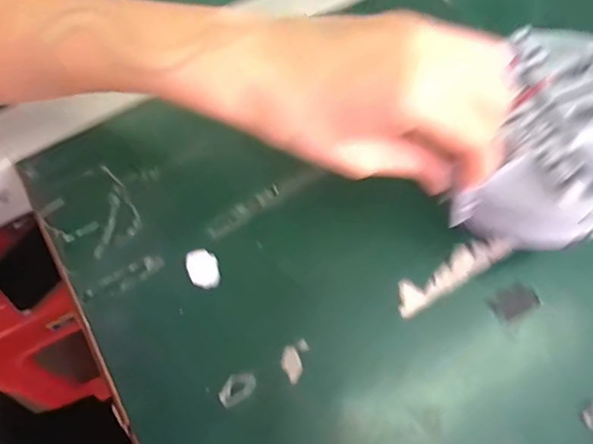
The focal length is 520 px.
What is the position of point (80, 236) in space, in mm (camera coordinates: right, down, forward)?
(-130, 8, 316)

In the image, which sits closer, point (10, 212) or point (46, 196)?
point (46, 196)

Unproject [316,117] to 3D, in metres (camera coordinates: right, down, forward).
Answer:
(0.008, -0.042, 0.208)

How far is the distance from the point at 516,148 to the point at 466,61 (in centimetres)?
6.5

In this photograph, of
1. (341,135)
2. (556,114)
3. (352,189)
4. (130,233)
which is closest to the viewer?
(341,135)

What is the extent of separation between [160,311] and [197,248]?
0.155 ft

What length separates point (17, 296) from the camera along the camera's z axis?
569 millimetres

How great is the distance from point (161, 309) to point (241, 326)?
5.5cm

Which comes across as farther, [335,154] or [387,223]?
[387,223]

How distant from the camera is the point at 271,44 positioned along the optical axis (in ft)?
0.696

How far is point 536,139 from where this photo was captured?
24.8 centimetres

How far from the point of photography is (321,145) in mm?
217

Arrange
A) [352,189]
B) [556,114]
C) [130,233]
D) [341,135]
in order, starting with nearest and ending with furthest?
[341,135]
[556,114]
[130,233]
[352,189]

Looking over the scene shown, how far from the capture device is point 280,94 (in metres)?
0.209

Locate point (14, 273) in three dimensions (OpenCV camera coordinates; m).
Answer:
(-0.303, 0.056, 0.564)

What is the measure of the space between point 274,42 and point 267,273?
0.175 m

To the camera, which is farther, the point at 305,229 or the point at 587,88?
the point at 305,229

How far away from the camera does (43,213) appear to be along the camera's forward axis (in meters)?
0.319

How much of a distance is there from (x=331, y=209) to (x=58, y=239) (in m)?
0.171

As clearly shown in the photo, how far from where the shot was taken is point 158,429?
0.333 m

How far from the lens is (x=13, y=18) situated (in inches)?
9.07

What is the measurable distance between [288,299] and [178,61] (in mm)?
188

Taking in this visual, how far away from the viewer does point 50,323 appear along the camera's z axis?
0.603 meters
